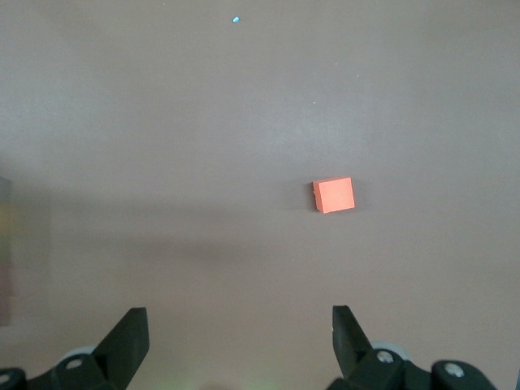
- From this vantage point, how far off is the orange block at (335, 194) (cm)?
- Roughly 59.5 cm
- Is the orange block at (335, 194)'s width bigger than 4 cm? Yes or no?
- Yes
